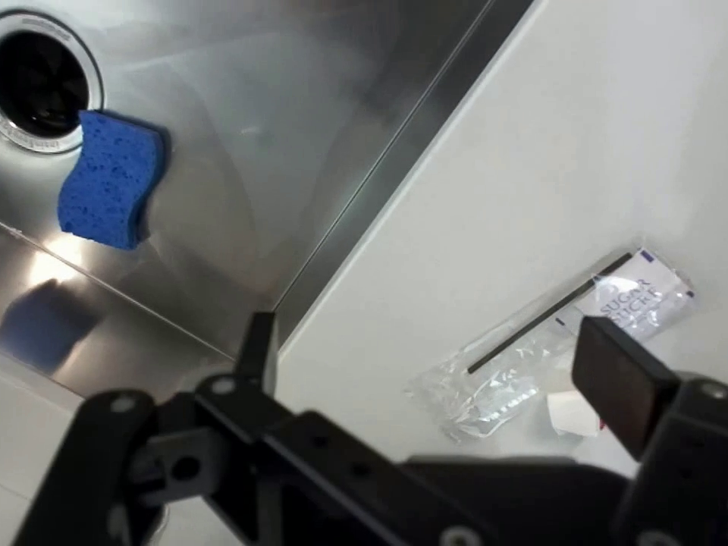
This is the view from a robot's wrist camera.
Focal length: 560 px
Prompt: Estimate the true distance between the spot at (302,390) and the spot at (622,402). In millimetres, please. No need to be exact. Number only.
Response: 267

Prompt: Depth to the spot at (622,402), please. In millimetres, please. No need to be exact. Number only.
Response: 139

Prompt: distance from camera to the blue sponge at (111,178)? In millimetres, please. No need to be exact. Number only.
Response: 472

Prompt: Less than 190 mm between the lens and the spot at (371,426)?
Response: no

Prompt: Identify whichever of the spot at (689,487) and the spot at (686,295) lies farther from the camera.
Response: spot at (686,295)

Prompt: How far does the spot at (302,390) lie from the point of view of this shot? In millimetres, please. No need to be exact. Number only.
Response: 380

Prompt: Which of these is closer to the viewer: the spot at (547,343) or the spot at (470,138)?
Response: spot at (470,138)

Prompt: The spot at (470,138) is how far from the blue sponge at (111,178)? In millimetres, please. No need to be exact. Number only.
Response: 323

